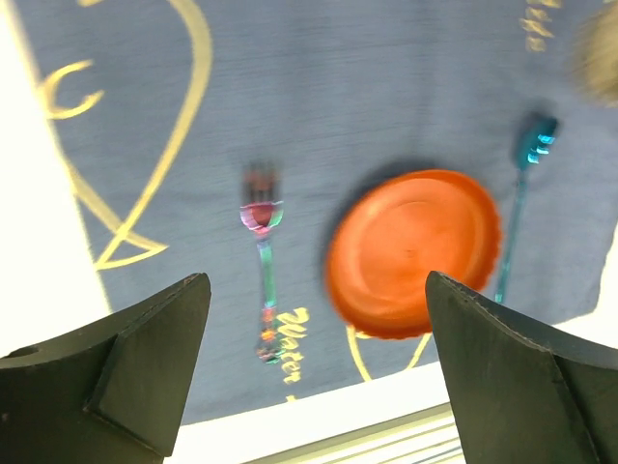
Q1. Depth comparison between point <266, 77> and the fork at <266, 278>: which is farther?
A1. The fork at <266, 278> is further away.

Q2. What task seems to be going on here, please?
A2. It looks like a place setting is being arranged on a mat.

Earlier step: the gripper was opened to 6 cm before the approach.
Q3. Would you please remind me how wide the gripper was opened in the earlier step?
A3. 6 cm

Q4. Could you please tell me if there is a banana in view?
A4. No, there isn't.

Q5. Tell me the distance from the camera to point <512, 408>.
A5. That's 8.3 cm.

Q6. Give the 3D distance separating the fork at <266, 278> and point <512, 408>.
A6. roughly 26.3 cm

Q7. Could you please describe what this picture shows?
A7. Two dark gripper jaws are over a dark blue-grey mat with yellow drawings and writing, on which lie an orange plate, an iridescent fork and a teal utensil.

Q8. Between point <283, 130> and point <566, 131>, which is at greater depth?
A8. My answer is point <566, 131>.

